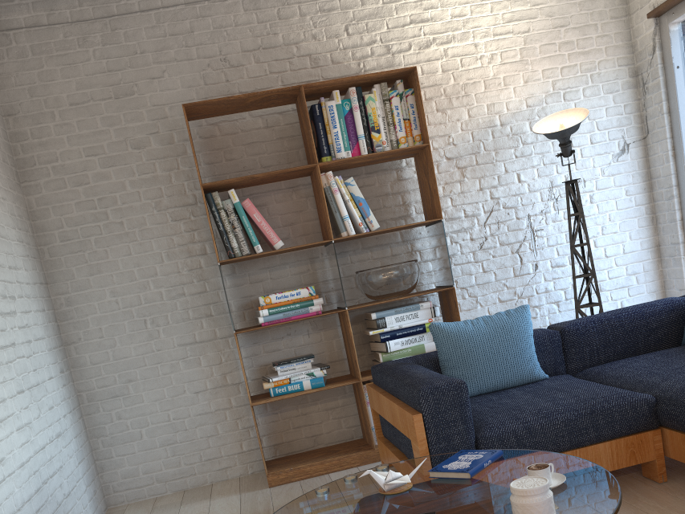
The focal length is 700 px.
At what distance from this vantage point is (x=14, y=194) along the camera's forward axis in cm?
404

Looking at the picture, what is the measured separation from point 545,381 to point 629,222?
6.17 ft

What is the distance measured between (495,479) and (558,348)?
1.66 meters

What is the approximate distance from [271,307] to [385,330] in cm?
68

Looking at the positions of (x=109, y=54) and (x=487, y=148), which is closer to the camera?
(x=109, y=54)

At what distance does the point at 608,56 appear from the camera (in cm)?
482

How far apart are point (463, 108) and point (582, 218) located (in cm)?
103

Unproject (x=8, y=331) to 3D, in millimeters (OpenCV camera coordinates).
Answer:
(-1558, 347, 3287)

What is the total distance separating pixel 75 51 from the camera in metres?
4.33

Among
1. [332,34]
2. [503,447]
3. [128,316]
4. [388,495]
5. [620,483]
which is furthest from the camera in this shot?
[332,34]

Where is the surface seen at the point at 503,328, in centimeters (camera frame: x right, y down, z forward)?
(79, 35, 343)

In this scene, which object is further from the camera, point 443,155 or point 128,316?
point 443,155

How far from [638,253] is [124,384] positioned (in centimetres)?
348

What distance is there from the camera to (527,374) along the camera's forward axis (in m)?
3.39

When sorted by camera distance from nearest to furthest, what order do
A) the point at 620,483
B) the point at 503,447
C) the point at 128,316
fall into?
the point at 503,447
the point at 620,483
the point at 128,316

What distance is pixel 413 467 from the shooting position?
94.3 inches

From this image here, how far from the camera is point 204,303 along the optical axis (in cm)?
435

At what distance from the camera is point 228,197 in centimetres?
441

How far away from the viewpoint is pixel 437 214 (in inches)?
167

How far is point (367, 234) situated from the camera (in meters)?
4.22

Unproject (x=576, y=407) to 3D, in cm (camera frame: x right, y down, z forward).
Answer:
(98, 62, 284)

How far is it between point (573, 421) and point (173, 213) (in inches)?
105

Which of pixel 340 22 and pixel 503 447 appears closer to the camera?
pixel 503 447
